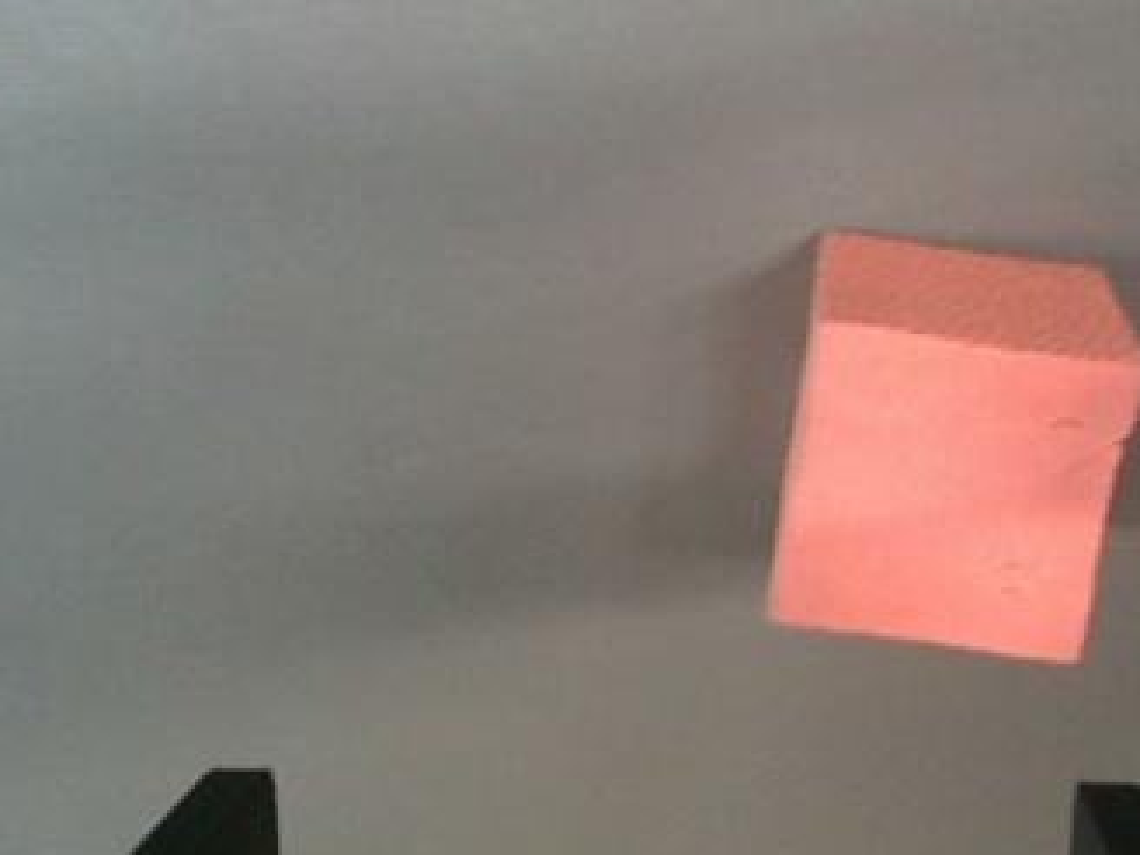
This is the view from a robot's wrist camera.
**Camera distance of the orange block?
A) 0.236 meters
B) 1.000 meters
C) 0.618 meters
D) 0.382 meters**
A)

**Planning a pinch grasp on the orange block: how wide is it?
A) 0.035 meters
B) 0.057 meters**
B)

